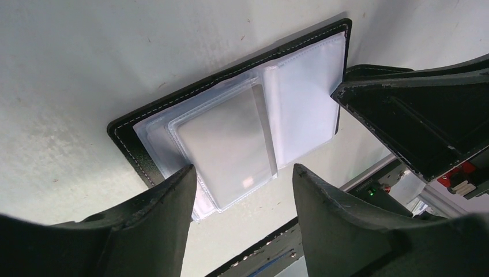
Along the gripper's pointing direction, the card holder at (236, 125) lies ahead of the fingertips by 0.023 metres.
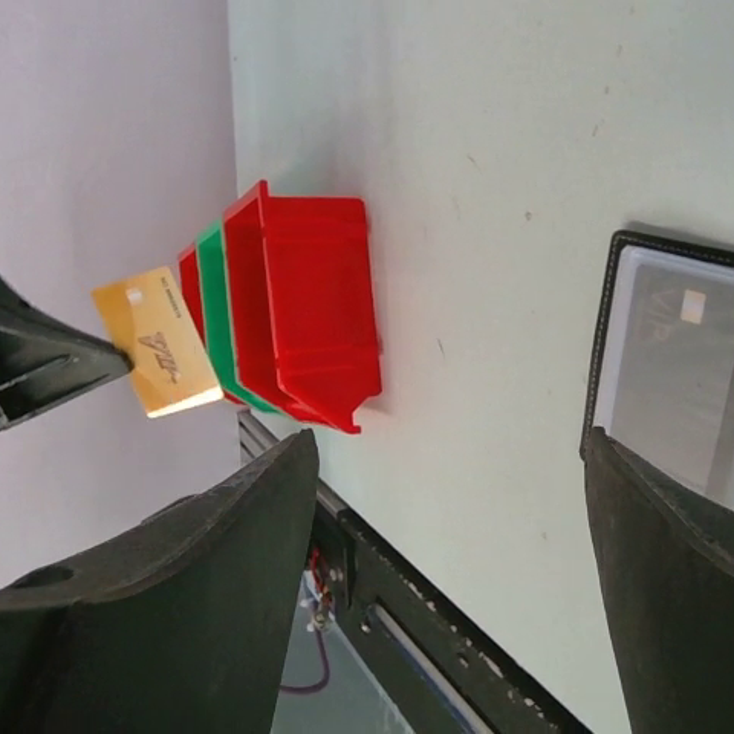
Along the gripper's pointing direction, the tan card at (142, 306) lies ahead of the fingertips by 0.194 metres.
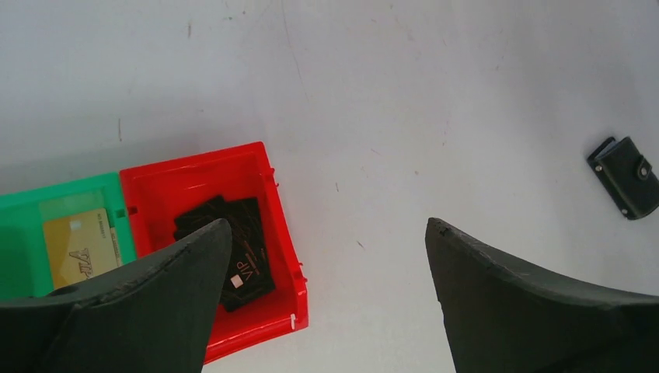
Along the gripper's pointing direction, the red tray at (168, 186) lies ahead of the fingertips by 0.121 metres.
